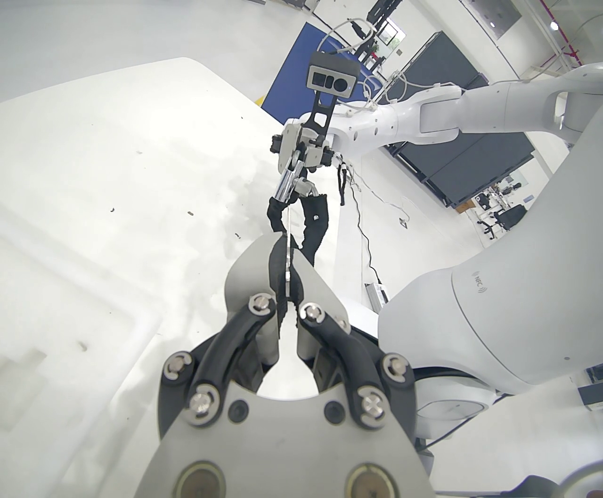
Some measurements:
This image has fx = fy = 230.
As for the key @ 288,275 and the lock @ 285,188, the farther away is the lock.
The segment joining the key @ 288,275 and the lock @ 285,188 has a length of 16.4 cm.
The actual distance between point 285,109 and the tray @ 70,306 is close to 123.5 cm.
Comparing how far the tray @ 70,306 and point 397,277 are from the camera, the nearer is the tray @ 70,306.
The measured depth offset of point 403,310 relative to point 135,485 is 26.9 cm.
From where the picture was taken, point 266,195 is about 48.6 cm away.
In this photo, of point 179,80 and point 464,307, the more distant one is point 179,80.
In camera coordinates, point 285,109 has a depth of 112.9 cm.
